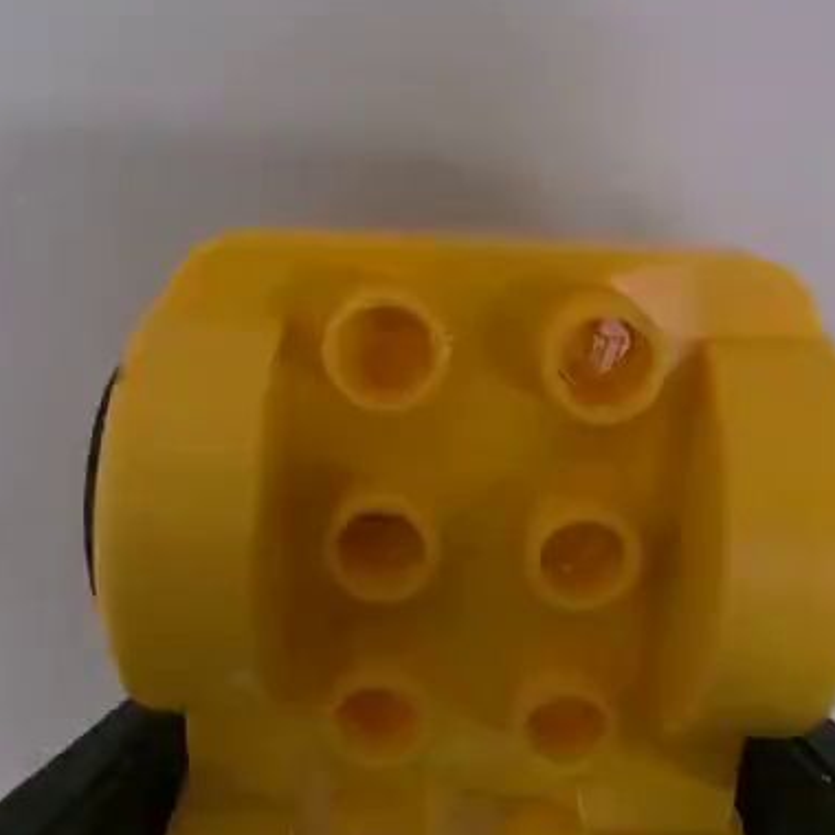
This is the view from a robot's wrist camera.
> Give the fingertip-relative position of the yellow chassis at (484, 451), gripper frame. Give it in cm. No need to be exact.
right 0, then up 4, then back 1
> how much do we translate the arm in the plane normal to the approach direction to target the stud rows
Give it in cm. No need to be exact.
left 1, then up 3
